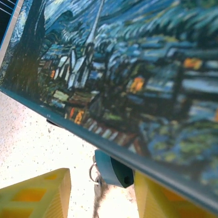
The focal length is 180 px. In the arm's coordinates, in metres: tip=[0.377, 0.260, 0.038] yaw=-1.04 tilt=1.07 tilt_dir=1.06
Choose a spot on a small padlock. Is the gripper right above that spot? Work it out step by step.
Small padlock: pixel (112, 170)
Spot straight below the gripper: (111, 177)
Error right in the image ≈ 0.002 m
Error up in the image ≈ 0.003 m
Image right, in the arm's axes = (cos(yaw), sin(yaw)) = (cos(-1.04), sin(-1.04)) = (0.506, -0.862)
Image up, in the arm's axes = (-sin(yaw), cos(yaw)) = (0.862, 0.506)
Move = error right × image right + error up × image up = 0.002 × (0.506, -0.862) + 0.003 × (0.862, 0.506) = (0.004, 0.000) m
Goal = tip + move = (0.377, 0.260) + (0.004, 0.000) = (0.381, 0.260) m
Length of the move = √(0.004² + 0.000²) = 0.004 m
Lined up (within 0.02 m)? 0.004 < 0.02, so yes
